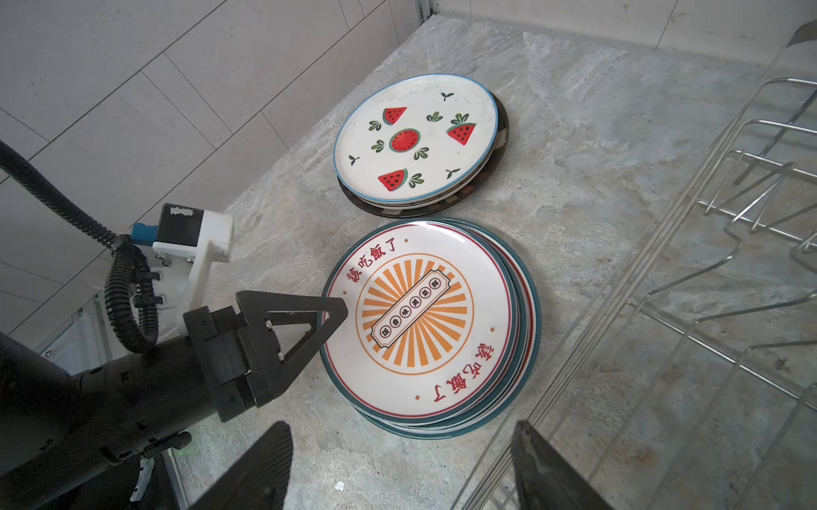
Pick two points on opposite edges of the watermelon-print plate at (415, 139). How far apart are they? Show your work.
Actual size ≈ 20.6 cm
Opposite edges: (337, 174), (496, 105)
Apparent size = √((496 - 337)² + (174 - 105)²) = 173 px
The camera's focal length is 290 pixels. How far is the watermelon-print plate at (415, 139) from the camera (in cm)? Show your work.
Distance = focal length × actual size / apparent size = 290 × 20.6 / 173 = 34.5 cm
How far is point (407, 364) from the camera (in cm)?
25.1
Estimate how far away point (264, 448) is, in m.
0.081
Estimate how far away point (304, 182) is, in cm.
44.0
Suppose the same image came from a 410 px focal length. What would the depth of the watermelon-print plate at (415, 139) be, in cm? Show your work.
Distance = focal length × actual size / apparent size = 410 × 20.6 / 173 = 48.8 cm
